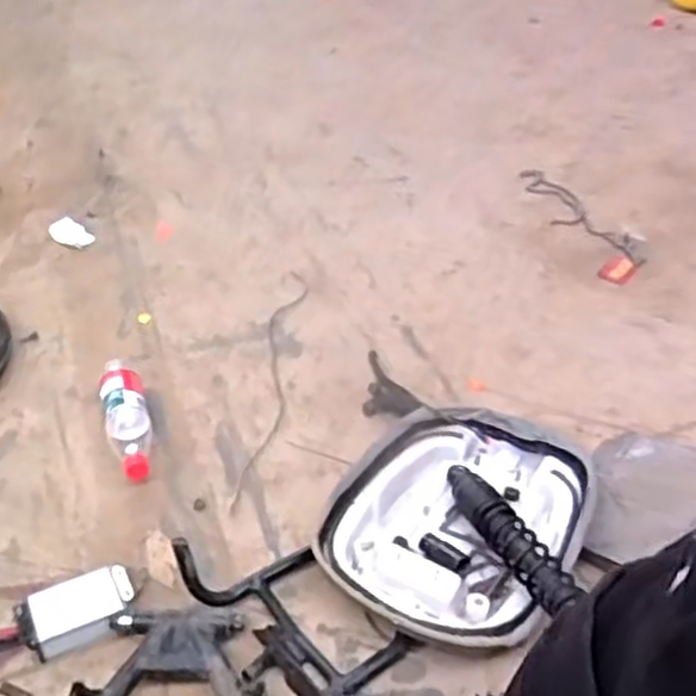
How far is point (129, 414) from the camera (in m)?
1.111
